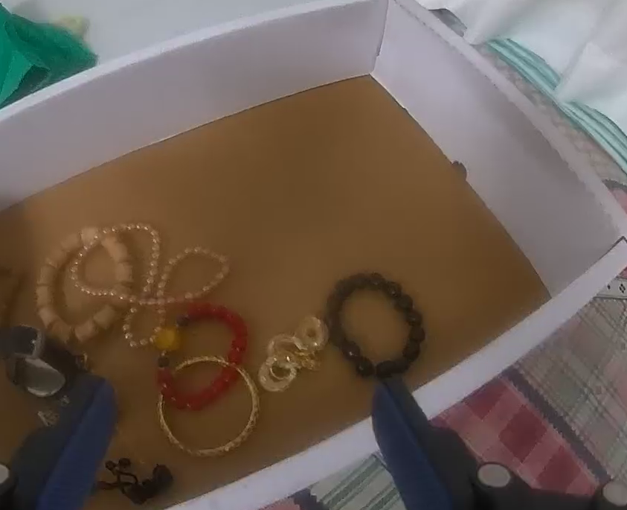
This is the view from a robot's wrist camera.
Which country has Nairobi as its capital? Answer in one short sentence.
Nairobi is the capital of Kenya.
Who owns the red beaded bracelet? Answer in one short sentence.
The photo can't tell us who owns it.
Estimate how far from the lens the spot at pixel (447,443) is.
approx. 8.8 centimeters
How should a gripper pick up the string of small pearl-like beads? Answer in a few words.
Gently, without tugging the string
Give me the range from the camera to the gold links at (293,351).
approx. 30.0 centimeters
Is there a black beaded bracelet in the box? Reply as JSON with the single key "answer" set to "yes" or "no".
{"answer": "yes"}
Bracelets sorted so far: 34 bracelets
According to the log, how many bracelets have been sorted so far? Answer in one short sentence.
So far, 34 bracelets have been sorted.
